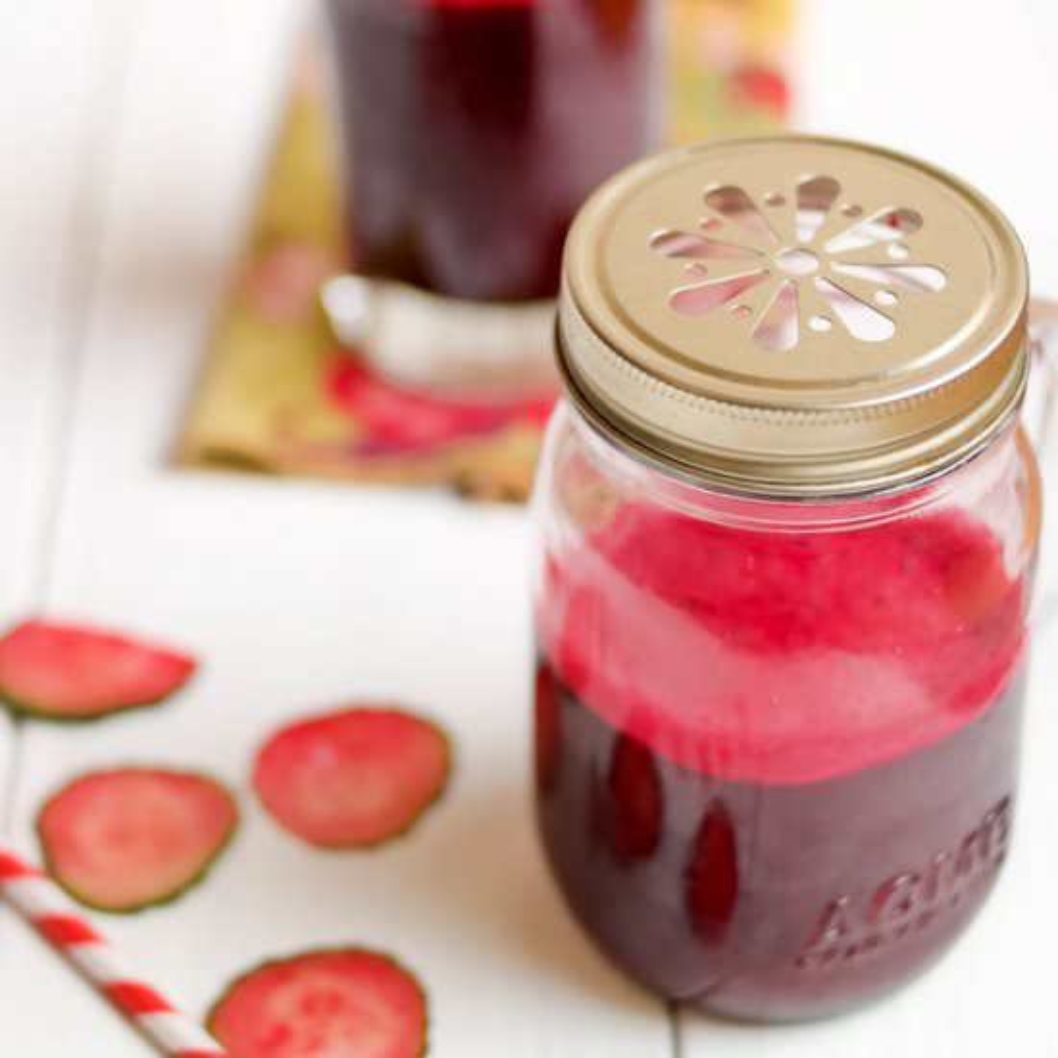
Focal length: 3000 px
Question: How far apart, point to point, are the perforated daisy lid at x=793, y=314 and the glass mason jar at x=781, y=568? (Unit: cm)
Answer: 3.9cm

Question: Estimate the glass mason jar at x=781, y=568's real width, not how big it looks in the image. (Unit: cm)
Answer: 7.5cm

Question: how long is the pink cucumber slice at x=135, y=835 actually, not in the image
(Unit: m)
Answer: 0.036m

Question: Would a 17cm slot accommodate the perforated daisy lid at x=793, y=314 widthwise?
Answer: yes

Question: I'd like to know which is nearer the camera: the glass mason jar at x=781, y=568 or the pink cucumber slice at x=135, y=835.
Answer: the glass mason jar

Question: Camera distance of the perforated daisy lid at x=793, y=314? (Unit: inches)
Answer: 17.9in

